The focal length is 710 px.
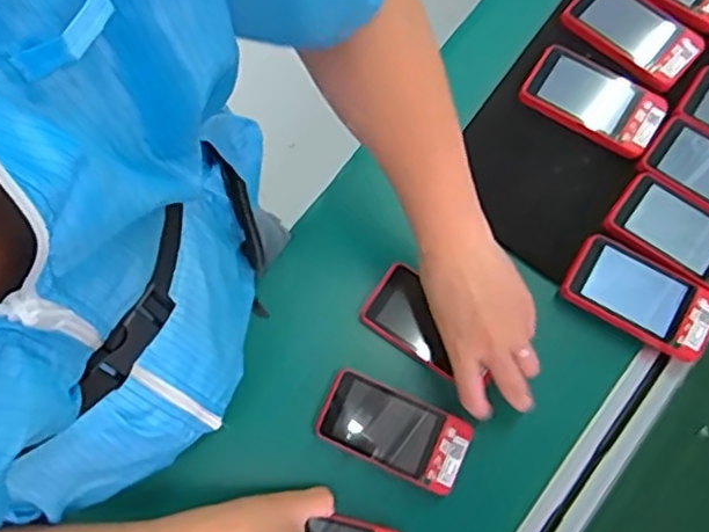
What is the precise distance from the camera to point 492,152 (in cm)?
67.3

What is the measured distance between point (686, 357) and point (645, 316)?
4.6 centimetres

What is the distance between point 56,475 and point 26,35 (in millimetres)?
266

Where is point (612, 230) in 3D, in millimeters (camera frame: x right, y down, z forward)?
(222, -32, 636)

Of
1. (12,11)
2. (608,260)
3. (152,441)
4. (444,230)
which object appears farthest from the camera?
(608,260)

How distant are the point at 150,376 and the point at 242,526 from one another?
17.8 cm

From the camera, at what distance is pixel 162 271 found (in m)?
0.382

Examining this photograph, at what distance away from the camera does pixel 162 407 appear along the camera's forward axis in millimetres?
410

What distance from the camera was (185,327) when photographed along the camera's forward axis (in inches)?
16.31

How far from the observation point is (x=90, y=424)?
384 mm

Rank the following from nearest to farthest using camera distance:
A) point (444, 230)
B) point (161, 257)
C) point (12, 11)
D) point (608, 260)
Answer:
1. point (12, 11)
2. point (161, 257)
3. point (444, 230)
4. point (608, 260)

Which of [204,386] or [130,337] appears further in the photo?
[204,386]

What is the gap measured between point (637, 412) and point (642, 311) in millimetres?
92

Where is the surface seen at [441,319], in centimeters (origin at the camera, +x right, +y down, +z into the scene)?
(6.5, 4.0, 55.0)

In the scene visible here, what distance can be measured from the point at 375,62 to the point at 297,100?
0.755 ft

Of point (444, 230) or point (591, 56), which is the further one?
point (591, 56)

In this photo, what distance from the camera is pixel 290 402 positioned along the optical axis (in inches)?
24.28

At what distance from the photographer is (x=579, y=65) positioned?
66.7 cm

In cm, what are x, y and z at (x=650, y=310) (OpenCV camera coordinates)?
(24.7, 3.7, 61.9)

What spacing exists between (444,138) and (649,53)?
320 mm

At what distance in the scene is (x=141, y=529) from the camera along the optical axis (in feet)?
1.573

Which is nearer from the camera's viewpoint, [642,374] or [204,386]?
[204,386]

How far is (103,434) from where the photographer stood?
1.282 ft
